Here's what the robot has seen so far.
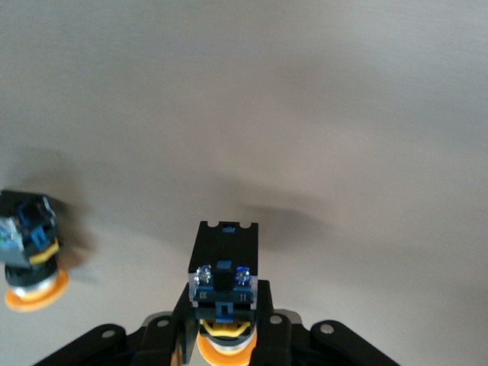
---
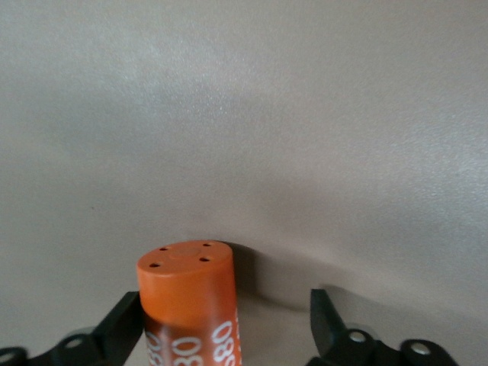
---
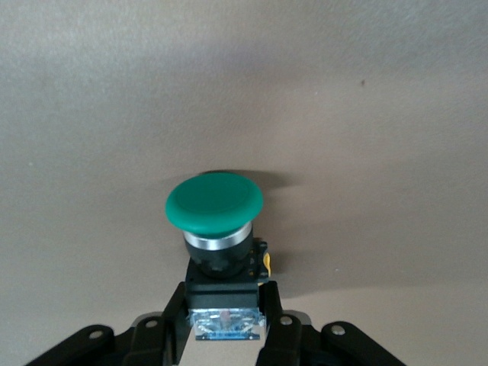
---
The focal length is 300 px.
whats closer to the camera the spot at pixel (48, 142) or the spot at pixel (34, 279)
The spot at pixel (48, 142)
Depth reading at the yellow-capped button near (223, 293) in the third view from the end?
12.1 centimetres
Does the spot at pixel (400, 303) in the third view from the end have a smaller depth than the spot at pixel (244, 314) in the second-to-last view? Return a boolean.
False
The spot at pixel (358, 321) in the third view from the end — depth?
21.0 centimetres
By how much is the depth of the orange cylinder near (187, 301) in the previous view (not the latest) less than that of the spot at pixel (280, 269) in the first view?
7.3 centimetres
